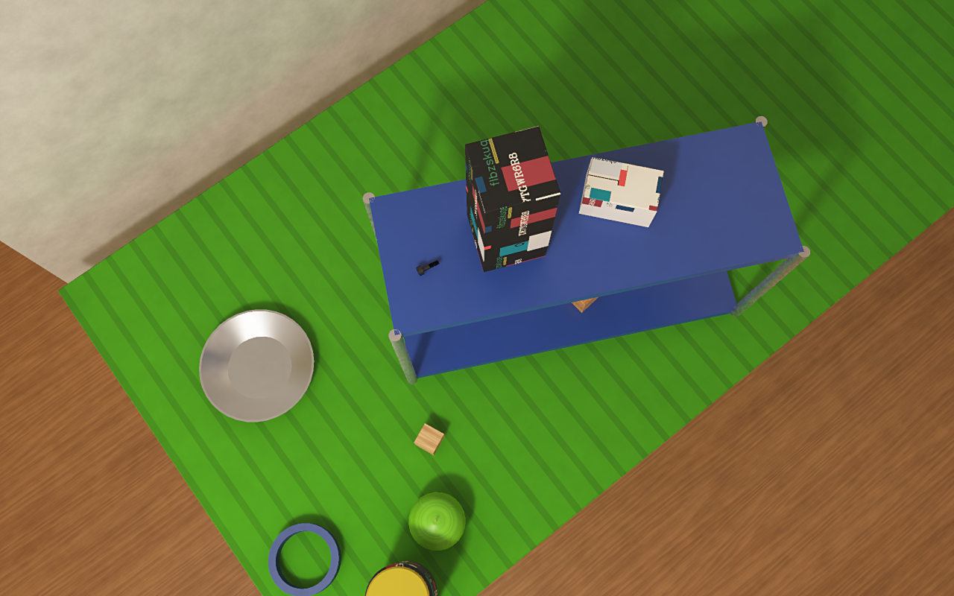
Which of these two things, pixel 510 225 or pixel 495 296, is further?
pixel 495 296

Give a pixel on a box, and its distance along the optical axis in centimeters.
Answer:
(510,197), 84.4 centimeters

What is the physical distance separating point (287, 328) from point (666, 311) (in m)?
0.561

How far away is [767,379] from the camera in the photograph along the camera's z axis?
7.322ft

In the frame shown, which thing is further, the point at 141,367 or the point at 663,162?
the point at 141,367

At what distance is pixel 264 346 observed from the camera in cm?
129.2

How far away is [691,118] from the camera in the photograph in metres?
1.396

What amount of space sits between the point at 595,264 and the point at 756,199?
0.702 ft

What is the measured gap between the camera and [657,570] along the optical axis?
6.913ft

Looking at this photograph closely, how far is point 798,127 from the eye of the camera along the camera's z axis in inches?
54.79

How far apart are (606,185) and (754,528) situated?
4.692ft

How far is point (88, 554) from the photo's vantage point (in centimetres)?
211.6

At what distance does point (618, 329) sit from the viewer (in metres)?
1.286

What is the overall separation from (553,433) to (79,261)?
2.705 feet

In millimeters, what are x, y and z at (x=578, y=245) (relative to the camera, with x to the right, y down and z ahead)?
(121, -62, 1036)

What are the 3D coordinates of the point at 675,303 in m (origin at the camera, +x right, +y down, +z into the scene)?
(0.295, 0.008, 1.297)

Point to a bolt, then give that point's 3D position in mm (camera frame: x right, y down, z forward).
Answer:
(426, 267), at (-59, -35, 1020)

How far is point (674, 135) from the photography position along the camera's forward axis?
138.8 cm
